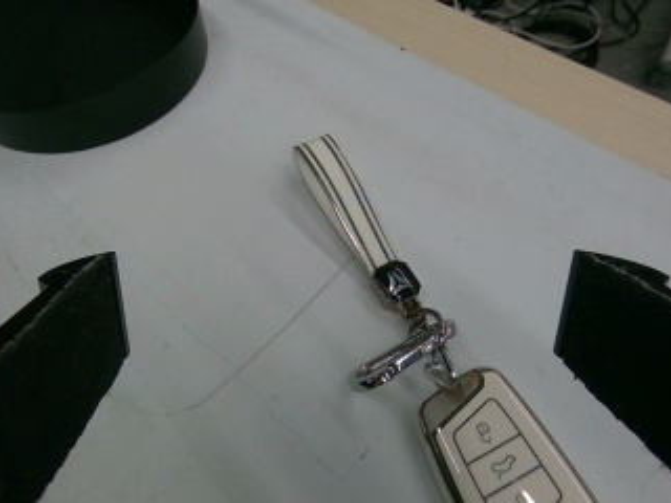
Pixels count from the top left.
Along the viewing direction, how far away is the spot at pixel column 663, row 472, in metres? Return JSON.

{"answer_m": 0.165}

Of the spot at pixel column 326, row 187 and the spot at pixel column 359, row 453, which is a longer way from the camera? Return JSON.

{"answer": "spot at pixel column 326, row 187"}

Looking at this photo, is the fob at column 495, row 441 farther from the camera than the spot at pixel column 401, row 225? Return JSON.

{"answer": false}

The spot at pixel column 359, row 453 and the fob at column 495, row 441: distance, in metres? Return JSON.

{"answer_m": 0.045}

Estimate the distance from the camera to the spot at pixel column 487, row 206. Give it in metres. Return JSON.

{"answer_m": 0.220}

